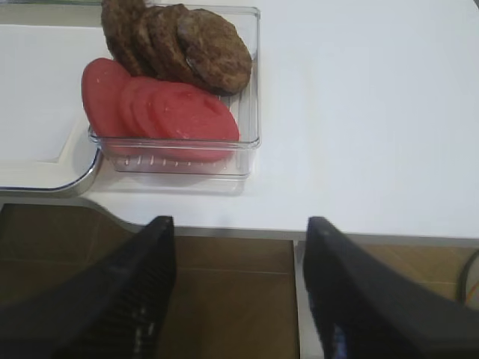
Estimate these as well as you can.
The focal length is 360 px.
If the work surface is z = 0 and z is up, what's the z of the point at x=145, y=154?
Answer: about 3.1 cm
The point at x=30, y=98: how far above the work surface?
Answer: about 0.0 cm
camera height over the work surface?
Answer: about 26.5 cm
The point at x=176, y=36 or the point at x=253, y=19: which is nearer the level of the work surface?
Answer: the point at x=253, y=19
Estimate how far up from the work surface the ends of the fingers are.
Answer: about 15.1 cm
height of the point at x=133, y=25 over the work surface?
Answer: about 6.4 cm
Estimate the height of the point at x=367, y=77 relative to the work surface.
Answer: about 0.0 cm
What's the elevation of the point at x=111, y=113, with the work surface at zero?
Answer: about 5.1 cm
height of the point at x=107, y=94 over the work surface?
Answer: about 5.7 cm
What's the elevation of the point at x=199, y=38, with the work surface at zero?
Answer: about 6.2 cm
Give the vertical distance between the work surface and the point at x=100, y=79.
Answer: about 6.5 cm
